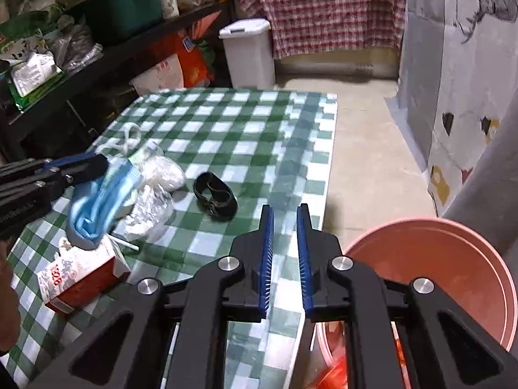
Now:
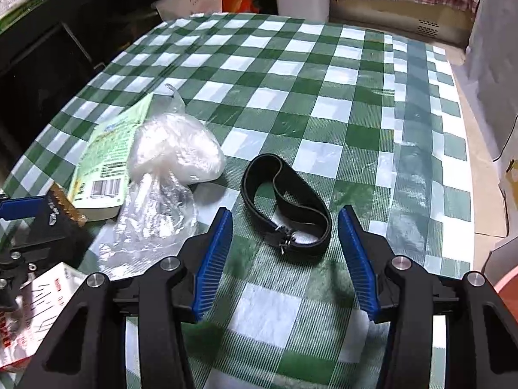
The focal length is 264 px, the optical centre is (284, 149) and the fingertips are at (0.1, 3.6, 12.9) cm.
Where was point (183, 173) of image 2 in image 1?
[165, 184]
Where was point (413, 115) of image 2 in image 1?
[294, 144]
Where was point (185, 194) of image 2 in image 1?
[167, 196]
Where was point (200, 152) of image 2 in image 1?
[173, 173]
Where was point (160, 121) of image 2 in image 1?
[152, 159]
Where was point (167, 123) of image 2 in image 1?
[156, 160]
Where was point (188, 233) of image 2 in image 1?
[169, 213]
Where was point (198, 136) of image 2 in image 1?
[172, 166]
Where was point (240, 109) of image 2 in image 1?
[194, 154]
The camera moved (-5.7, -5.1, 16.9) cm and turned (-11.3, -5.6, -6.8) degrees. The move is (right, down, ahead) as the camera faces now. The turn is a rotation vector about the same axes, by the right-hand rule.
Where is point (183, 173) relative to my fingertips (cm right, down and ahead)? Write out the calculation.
Match in image 1: (165, 184)
Lens distortion: small
Corrected for the turn = (165, 184) rotated by (11.3, 5.6, 6.8) degrees = (195, 119)
Disparity in y = 119 - 173 = -54 px
Pixels from centre = 119 - 149 = -30 px
Depth = (focal length * move down - pixels from centre * move ahead) / disparity = (264 * (-5.1) - (-30) * 16.9) / (-54) = (-1346.4 - (-507)) / (-54) = -839.4 / (-54) = 15.5 cm
Right of the camera: about -6.3 cm
Down from the camera: about 1.5 cm
From the fingertips = (right, down, depth) - fingertips = (-6.3, 1.5, 15.5) - (0.1, 3.6, 12.9) = (-6.4, -2.1, 2.6) cm
Is that point where the fingertips would close? no
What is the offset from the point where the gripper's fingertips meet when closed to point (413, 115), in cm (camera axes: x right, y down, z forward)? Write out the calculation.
Match in image 1: (294, 144)
Lens distortion: too large to triangulate
Depth: about 21.7 cm
Right of the camera: about 11.7 cm
Down from the camera: about -3.0 cm
From the fingertips = (right, down, depth) - fingertips = (11.7, -3.0, 21.7) - (0.1, 3.6, 12.9) = (11.6, -6.6, 8.8) cm
Is that point where the fingertips would close? no
